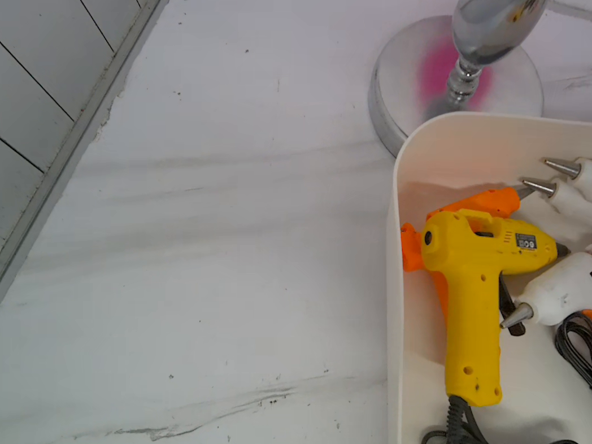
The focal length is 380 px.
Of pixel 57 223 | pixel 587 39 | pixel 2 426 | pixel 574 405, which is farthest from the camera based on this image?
pixel 587 39

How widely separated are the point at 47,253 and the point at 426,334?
28.5 centimetres

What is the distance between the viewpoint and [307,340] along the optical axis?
0.265m

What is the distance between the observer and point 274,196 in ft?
1.015

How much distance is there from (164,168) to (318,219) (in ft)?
0.429

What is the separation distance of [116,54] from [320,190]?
0.739 ft

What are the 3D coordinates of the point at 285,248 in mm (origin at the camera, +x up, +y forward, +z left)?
(-20, 292, 6)

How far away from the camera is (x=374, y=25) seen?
37.0 centimetres

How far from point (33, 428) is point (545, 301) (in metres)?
0.340

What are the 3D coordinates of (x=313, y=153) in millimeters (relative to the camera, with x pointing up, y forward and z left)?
(51, 322, -17)

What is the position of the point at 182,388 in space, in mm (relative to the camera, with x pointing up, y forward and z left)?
(-107, 260, 76)

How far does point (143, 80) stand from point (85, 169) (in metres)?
0.088

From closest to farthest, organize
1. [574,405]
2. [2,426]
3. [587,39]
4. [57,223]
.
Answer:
[574,405]
[2,426]
[57,223]
[587,39]

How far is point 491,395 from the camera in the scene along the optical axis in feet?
0.643

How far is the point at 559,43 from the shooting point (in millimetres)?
351

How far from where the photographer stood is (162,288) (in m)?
0.287

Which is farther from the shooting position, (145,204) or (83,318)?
(145,204)

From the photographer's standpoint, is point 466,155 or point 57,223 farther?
point 57,223

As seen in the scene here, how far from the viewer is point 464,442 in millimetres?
210

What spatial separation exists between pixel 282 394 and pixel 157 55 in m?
0.295

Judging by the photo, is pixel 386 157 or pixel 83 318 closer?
pixel 83 318

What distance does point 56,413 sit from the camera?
26.0cm

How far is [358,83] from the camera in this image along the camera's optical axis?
0.347 metres
